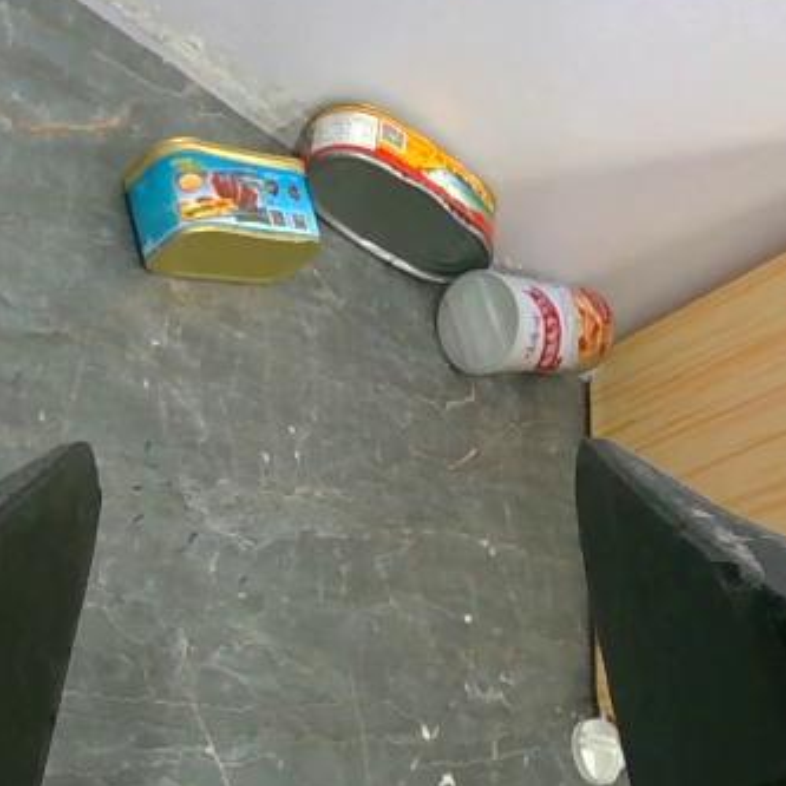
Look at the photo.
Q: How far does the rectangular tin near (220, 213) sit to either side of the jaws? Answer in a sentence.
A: The lateral shift required before the jaws line up with the rectangular tin near (220, 213) is 5.7 centimetres left.
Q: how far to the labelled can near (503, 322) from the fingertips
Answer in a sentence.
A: The distance separating the labelled can near (503, 322) from the fingertips is 44.1 centimetres.
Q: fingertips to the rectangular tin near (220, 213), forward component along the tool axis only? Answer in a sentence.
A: The forward distance from the fingertips along the tool axis to the rectangular tin near (220, 213) is 25.6 centimetres.
